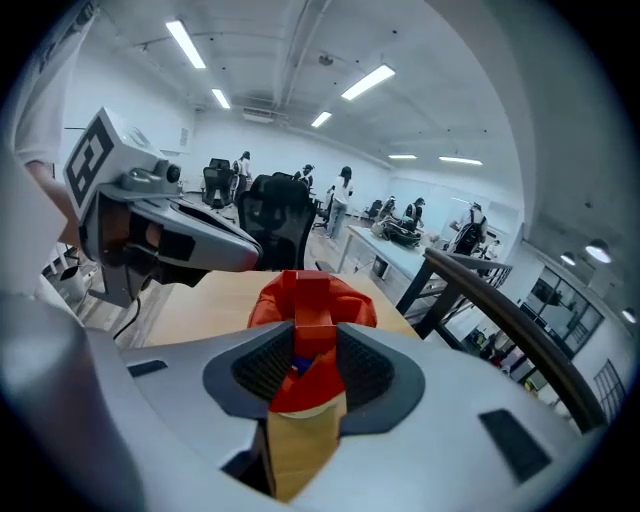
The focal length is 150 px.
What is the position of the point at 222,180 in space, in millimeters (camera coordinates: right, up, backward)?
(-1720, 1287, -2357)

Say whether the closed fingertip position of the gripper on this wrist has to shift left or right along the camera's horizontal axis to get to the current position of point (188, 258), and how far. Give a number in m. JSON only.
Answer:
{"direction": "left", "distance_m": 0.082}

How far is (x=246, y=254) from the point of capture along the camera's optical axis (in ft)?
0.367

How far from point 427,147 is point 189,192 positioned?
7889mm

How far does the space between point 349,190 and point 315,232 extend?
4.098 ft

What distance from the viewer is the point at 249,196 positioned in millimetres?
854

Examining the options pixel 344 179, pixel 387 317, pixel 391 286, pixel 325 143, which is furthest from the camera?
pixel 325 143

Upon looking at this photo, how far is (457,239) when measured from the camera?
1669 mm

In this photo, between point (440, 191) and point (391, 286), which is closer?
point (391, 286)

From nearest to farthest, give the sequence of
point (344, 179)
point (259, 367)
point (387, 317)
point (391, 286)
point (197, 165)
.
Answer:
point (259, 367)
point (387, 317)
point (391, 286)
point (344, 179)
point (197, 165)

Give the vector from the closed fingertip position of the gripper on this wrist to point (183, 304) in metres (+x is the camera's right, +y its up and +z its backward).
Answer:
(-0.380, -0.104, -0.235)

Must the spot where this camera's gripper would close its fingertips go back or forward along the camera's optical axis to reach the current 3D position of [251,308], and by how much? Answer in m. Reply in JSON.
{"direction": "forward", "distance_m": 0.310}

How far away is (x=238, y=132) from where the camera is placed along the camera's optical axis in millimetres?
3612

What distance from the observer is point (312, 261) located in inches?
93.64

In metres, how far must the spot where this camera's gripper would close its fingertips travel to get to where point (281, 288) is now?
0.135

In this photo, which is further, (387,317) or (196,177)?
(196,177)

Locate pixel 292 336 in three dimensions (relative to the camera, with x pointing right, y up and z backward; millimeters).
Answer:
(-17, -60, -97)

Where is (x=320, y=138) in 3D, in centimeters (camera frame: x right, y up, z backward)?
(13.5, 379.5, -441.2)

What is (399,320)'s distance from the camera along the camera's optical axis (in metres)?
0.504

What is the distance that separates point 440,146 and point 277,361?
6.049 m

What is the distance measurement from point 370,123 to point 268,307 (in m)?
5.681

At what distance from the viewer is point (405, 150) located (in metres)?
4.475

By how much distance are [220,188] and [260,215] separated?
2271mm

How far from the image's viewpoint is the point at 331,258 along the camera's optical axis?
258.7 centimetres

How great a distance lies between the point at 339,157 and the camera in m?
4.826

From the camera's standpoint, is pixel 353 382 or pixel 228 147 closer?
pixel 353 382

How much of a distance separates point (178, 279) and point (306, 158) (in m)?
5.430
